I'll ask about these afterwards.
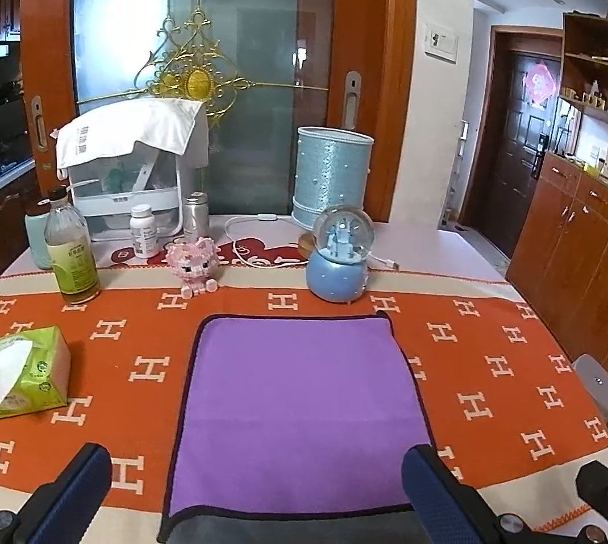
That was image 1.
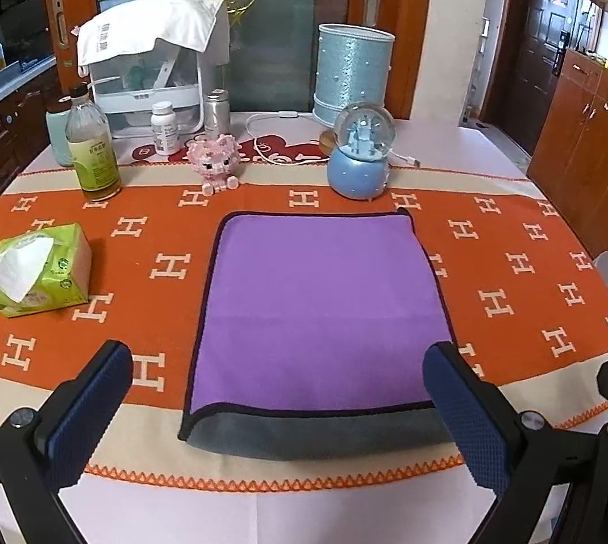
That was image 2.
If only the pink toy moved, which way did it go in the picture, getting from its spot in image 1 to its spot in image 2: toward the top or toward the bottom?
Toward the top.
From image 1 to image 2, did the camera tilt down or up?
Down.
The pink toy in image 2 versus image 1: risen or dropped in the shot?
Risen.
